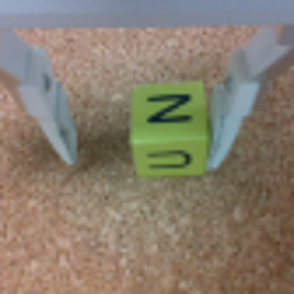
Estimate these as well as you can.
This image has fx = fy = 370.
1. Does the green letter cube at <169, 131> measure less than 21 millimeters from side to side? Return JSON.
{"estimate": false}
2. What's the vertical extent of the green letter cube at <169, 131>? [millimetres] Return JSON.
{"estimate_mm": 34}
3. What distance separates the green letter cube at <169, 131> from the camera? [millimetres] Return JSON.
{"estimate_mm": 176}
